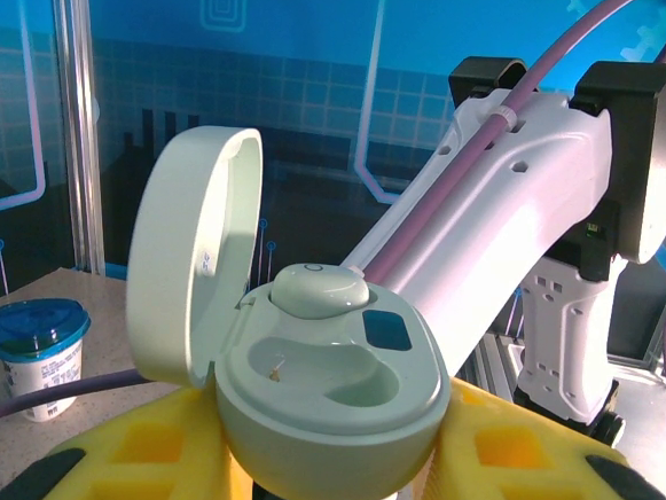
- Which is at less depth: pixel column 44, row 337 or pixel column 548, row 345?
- Pixel column 548, row 345.
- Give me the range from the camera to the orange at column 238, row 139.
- The camera can't see the orange from here.
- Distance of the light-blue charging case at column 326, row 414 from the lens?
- 2.8 in.
